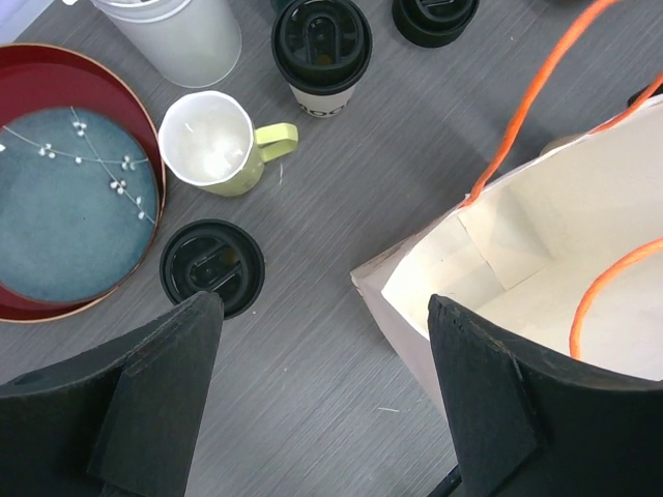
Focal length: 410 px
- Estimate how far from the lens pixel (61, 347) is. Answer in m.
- 0.456 m.
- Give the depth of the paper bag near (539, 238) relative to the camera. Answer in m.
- 0.463 m.
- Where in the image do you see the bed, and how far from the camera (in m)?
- Can't see any bed.
